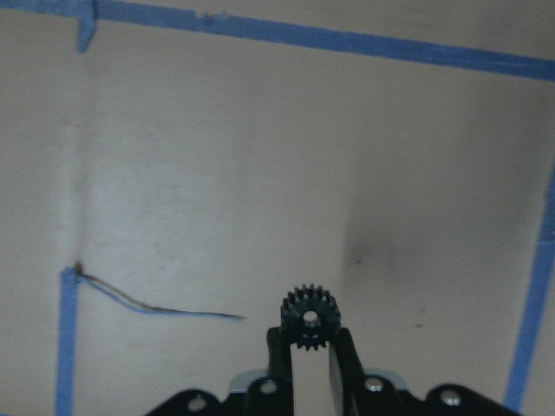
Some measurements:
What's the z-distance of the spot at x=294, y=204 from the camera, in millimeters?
About 209 millimeters.
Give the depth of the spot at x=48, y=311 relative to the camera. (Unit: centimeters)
Depth: 22.5 centimeters.
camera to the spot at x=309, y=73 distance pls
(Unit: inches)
7.9 inches or so.
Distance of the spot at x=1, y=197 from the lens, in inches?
I'd estimate 8.6 inches.
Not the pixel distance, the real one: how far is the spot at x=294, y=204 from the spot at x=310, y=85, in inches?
2.4 inches
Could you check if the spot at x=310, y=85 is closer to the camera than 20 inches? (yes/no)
yes
